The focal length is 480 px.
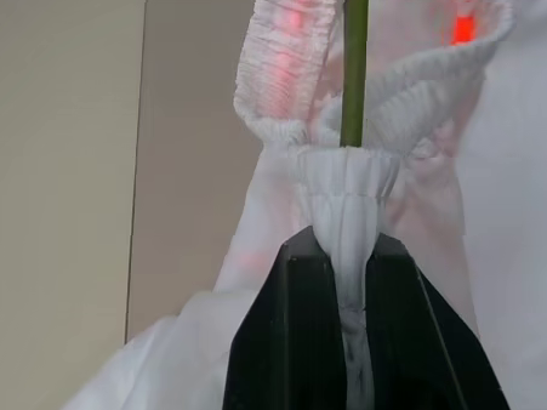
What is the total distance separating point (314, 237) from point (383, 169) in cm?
1.6

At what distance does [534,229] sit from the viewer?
0.204 meters

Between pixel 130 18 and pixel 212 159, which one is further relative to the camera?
pixel 130 18

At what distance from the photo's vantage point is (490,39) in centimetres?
10.4

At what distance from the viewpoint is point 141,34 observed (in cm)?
40.3

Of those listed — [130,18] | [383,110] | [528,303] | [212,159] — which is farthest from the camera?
[130,18]

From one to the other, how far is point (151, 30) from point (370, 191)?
372mm

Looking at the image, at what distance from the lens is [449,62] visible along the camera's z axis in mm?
102

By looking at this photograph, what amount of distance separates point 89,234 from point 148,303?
0.271 feet

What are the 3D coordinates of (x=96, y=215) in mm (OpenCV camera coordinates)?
(-121, 7, 331)

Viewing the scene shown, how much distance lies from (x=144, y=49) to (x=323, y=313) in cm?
37.3

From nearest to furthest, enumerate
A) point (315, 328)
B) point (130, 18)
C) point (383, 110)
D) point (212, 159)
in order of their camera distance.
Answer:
point (315, 328) < point (383, 110) < point (212, 159) < point (130, 18)

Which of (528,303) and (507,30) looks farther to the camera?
(528,303)

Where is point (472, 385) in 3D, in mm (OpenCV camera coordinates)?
(25, 23, 59)

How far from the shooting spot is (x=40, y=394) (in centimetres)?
27.8

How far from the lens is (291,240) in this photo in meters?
0.081

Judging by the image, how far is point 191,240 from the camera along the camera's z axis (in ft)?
0.928

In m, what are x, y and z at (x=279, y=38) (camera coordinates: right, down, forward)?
(0.002, -0.043, 0.123)

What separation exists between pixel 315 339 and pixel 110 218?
0.285 metres

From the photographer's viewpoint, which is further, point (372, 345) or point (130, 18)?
point (130, 18)

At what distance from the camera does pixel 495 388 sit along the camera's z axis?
60 millimetres

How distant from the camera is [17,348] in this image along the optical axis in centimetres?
30.6
